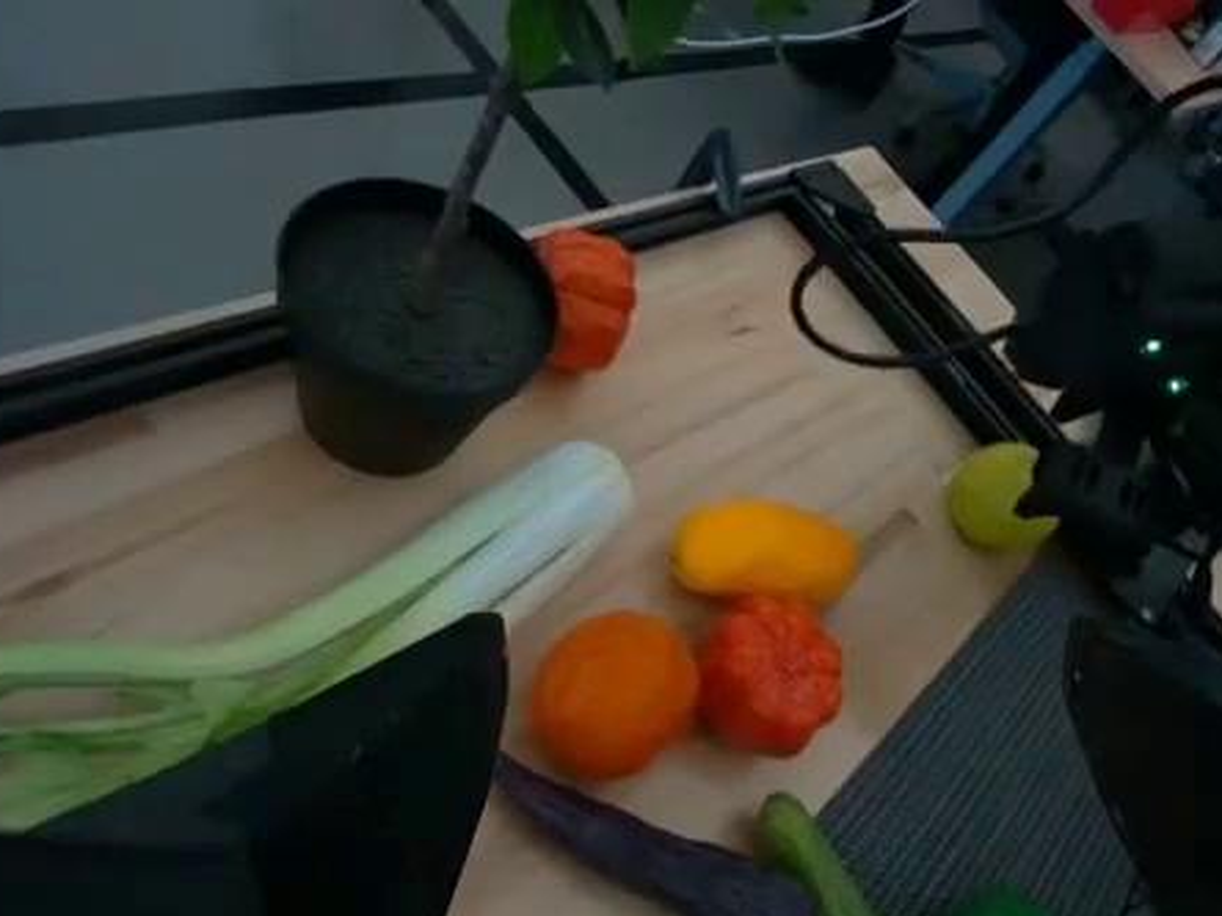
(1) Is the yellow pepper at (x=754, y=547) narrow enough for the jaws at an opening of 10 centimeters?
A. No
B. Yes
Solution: B
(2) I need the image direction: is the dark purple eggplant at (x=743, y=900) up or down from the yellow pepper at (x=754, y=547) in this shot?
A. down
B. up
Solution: A
